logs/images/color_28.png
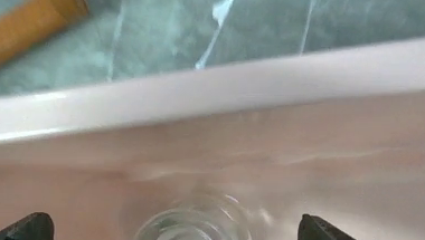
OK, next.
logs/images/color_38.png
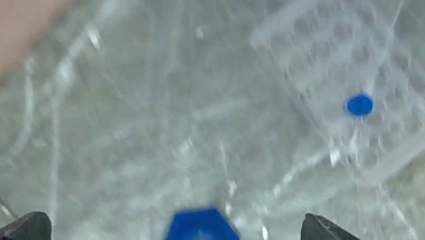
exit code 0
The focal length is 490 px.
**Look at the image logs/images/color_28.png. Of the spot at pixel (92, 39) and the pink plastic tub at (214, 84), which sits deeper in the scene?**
The spot at pixel (92, 39), I'd say.

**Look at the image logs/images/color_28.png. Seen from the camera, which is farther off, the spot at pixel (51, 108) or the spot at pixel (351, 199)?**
The spot at pixel (351, 199) sits farther back.

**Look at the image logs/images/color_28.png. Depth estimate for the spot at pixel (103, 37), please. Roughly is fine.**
It's about 0.27 metres away.

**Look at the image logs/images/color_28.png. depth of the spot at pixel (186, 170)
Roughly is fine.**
I'd say 0.24 metres.

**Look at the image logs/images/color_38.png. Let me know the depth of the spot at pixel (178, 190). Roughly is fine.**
0.35 metres from the camera.

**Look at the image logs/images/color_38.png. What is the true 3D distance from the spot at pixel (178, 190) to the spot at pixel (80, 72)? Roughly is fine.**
About 0.11 metres.

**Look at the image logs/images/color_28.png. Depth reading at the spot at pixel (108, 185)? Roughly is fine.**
About 0.23 metres.

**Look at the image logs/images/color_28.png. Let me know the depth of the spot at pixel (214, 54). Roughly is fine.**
Roughly 0.26 metres.

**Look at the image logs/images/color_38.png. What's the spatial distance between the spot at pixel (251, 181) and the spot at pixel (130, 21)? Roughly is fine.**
About 0.15 metres.

